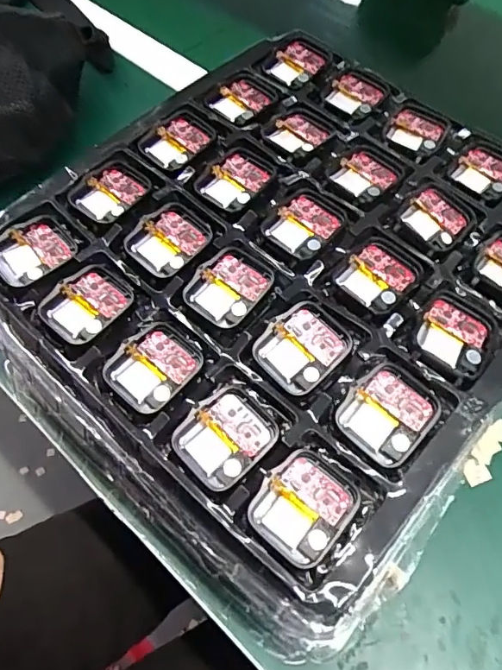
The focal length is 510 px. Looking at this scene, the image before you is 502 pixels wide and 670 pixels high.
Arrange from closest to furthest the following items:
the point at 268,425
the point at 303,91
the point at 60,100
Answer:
the point at 268,425 → the point at 303,91 → the point at 60,100

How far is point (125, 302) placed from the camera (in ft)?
0.879

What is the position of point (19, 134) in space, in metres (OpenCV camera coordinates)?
(-0.187, -0.162, 0.412)

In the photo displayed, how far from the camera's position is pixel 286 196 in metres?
0.293

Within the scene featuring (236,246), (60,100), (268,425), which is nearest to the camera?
(268,425)

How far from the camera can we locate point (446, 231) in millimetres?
291

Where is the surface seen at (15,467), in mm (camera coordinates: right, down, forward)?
(-468, 263, 1020)

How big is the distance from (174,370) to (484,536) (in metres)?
0.215

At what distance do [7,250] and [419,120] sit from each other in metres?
0.268

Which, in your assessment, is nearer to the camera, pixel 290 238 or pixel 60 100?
pixel 290 238

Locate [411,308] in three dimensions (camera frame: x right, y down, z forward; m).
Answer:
(0.081, -0.013, 0.259)

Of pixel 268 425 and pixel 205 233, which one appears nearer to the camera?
pixel 268 425

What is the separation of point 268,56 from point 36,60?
0.204m

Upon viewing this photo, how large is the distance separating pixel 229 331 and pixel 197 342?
17mm

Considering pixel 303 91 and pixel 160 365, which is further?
pixel 303 91

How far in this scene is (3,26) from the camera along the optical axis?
0.402 m

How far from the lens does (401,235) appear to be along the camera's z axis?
0.284 metres

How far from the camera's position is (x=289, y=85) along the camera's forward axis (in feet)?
1.149

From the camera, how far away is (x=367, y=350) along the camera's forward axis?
252 millimetres

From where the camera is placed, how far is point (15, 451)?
1042 mm

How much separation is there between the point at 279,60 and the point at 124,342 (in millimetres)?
237

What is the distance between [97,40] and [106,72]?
0.094 ft

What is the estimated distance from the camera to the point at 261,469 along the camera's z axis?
0.741 feet
